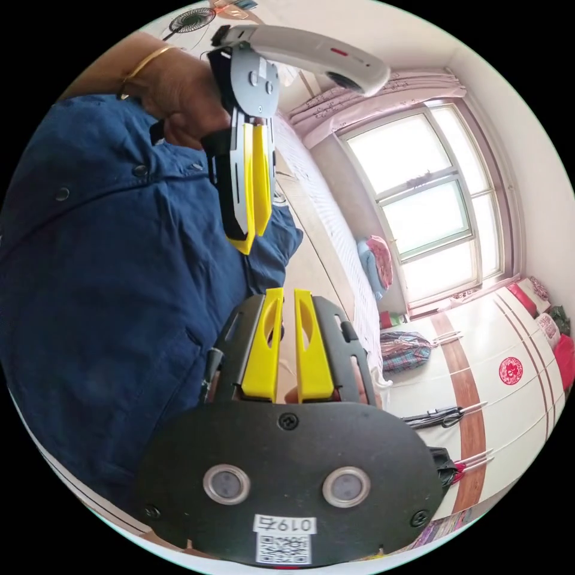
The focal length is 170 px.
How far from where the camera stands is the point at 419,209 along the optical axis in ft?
7.25

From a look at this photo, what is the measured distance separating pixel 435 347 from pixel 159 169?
10.258ft

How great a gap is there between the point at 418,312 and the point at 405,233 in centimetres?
156.2

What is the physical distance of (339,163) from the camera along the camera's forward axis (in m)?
2.09

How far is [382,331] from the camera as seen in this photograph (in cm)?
260.0

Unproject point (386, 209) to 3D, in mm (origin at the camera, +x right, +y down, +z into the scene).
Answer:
(1657, -1396, 2409)

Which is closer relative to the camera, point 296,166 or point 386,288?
point 296,166

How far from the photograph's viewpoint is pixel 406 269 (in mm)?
2772

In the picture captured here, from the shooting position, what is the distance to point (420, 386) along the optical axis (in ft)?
5.19

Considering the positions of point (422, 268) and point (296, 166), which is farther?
point (422, 268)

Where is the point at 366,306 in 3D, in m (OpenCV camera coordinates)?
(0.717, 0.135, 1.467)

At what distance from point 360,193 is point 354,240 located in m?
0.80

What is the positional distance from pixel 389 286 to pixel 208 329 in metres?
2.55

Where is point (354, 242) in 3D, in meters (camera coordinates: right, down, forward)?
(0.931, -0.700, 2.224)

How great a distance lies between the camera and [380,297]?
2.38 meters

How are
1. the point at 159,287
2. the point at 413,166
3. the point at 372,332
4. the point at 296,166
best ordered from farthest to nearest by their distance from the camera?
the point at 413,166 > the point at 372,332 > the point at 296,166 > the point at 159,287

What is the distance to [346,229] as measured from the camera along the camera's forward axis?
6.481ft

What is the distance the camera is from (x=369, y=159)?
2.08 m

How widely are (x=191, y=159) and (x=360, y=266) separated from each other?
1985 millimetres

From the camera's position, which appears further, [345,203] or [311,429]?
[345,203]

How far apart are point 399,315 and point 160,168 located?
3685mm

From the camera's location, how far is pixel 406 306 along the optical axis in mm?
2832

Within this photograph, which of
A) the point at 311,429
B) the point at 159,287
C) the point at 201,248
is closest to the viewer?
the point at 311,429
